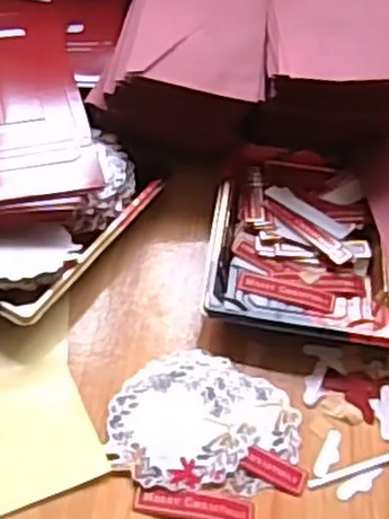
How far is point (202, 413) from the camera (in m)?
0.413
